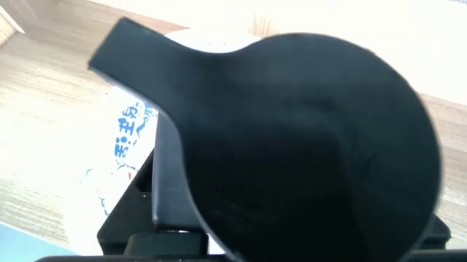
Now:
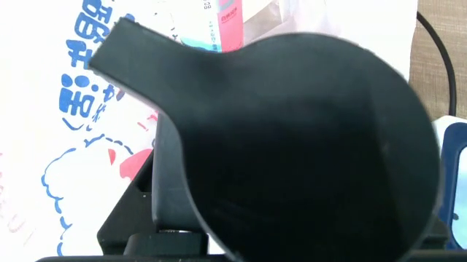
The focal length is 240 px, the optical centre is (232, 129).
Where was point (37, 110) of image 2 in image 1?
[104, 155]
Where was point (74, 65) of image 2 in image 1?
[120, 132]
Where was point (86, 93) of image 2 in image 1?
[125, 146]
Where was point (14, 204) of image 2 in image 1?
[88, 201]
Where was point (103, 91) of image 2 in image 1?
[132, 143]
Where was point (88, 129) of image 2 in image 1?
[122, 163]
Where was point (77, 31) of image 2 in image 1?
[123, 114]
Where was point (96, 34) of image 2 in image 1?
[131, 113]
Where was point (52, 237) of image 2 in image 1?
[101, 220]
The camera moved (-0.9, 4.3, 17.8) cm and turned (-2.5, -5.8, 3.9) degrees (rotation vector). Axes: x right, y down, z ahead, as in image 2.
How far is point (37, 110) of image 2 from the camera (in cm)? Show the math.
Same point in image 1: (104, 155)
Lens distortion: small
Corrected for the turn = (104, 155) rotated by (2.5, 5.8, -3.9) degrees = (136, 151)
Disparity in x = 136 - 37 = 99 px
Pixels from centre = 136 - 232 = -96 px
Depth = (focal length × move right - pixels from centre × move ahead) / disparity = (240 × (-0.9) - (-96) × 17.8) / 99 = (-216 - (-1708.8)) / 99 = 1492.8 / 99 = 15.1 cm
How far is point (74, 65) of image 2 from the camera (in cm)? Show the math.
Same point in image 1: (120, 132)
Lens distortion: small
Corrected for the turn = (120, 132) rotated by (2.5, 5.8, -3.9) degrees = (148, 128)
Disparity in x = 148 - 74 = 74 px
Pixels from centre = 148 - 232 = -84 px
Depth = (focal length × move right - pixels from centre × move ahead) / disparity = (240 × (-0.9) - (-84) × 17.8) / 74 = (-216 - (-1495.2)) / 74 = 1279.2 / 74 = 17.3 cm
